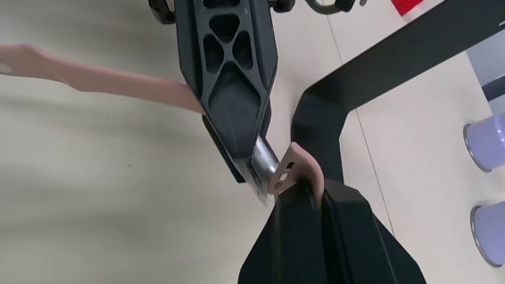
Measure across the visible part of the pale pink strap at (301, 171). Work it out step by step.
Actual size ≈ 1.1 cm
Edge pixels: (278, 167), (323, 175)
Size in pixels = √((323 − 278)² + (175 − 167)²) = 46 px
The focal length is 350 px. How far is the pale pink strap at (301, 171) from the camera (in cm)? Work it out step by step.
Depth = focal length × actual size / size in pixels = 350 × 1.1 / 46 = 8.4 cm
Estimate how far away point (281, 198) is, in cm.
7.9
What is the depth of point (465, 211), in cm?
41.2
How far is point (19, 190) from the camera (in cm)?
14.8
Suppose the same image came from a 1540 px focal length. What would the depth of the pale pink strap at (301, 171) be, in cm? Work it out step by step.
Depth = focal length × actual size / size in pixels = 1540 × 1.1 / 46 = 36.8 cm
